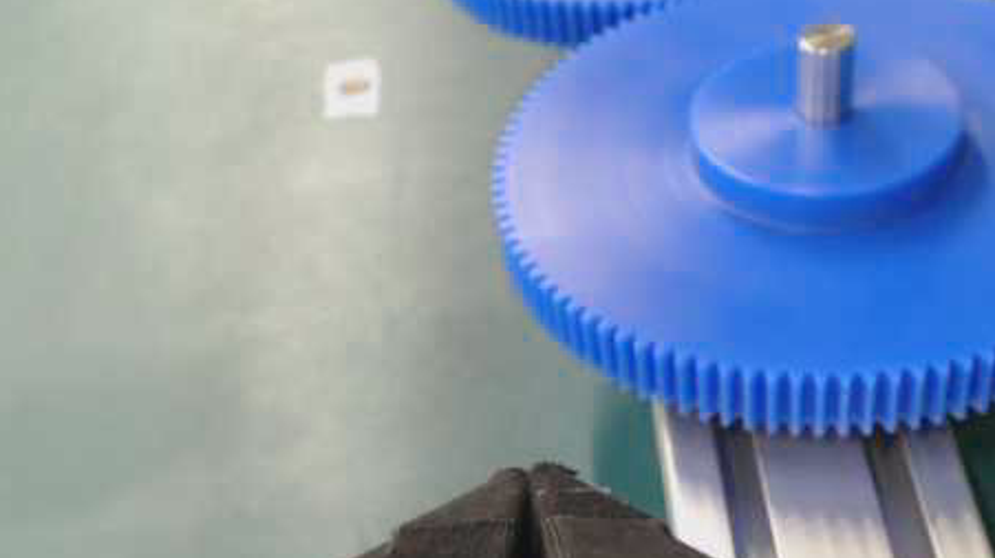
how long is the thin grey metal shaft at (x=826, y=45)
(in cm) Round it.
2 centimetres
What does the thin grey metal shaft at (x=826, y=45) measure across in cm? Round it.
1 centimetre
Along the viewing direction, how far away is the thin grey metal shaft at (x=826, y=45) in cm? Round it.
30 centimetres
